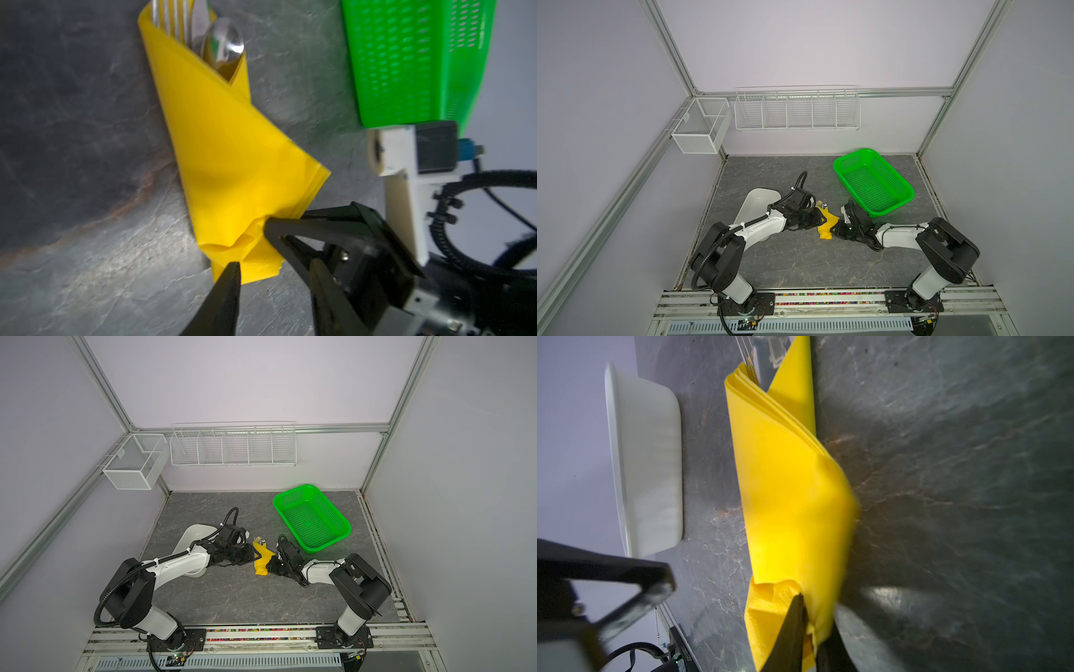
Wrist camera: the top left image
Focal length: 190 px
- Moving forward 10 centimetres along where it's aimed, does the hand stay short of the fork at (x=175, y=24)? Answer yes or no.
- no
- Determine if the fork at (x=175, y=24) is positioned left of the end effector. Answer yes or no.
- yes
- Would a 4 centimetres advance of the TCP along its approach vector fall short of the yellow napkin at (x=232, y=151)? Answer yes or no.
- yes
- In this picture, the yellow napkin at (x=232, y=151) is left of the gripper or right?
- left
